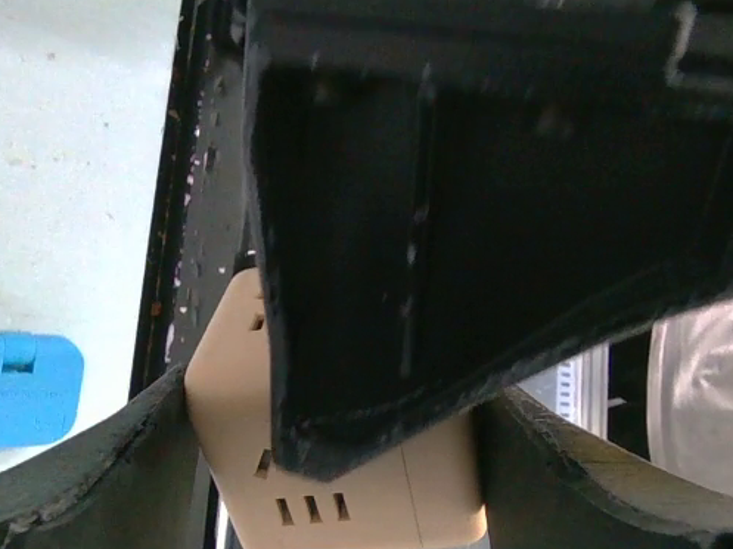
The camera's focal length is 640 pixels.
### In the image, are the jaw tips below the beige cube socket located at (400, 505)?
no

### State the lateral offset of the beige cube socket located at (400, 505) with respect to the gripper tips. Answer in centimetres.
right by 1.3

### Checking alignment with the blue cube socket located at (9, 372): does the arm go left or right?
left

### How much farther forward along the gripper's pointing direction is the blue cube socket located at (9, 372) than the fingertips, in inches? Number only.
3.5

